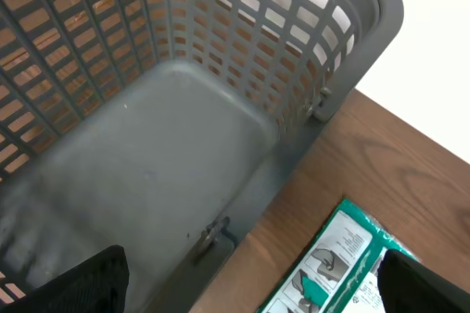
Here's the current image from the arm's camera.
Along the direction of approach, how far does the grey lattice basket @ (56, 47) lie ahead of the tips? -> about 26.4 cm
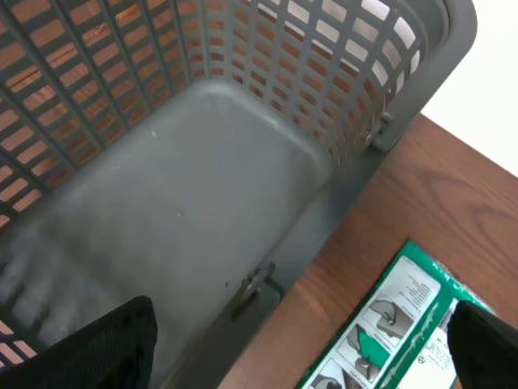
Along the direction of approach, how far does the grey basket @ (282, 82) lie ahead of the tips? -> about 38.2 cm
